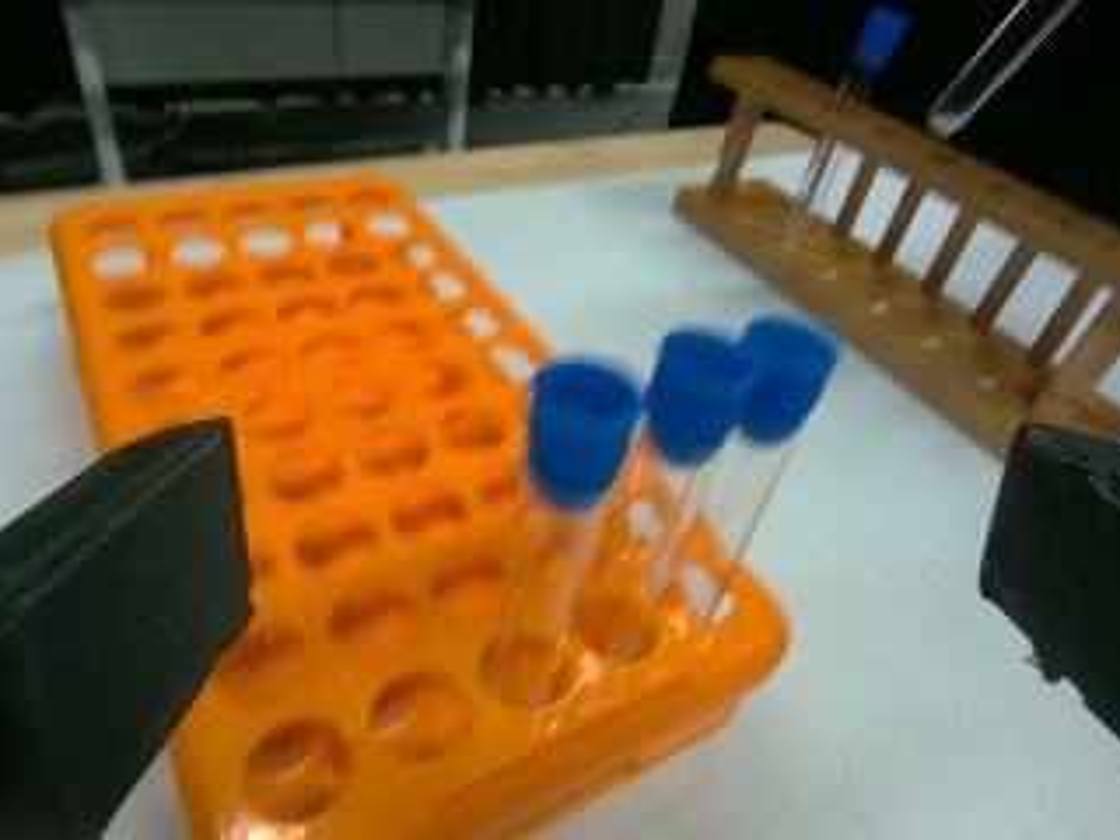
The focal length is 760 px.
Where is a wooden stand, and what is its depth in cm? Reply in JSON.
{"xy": [999, 383], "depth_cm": 32.4}
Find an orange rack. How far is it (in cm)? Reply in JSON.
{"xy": [281, 306], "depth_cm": 23.3}
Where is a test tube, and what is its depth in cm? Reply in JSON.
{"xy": [586, 397], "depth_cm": 11.0}
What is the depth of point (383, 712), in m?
0.14
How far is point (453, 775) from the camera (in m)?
0.13
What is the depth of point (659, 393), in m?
0.12
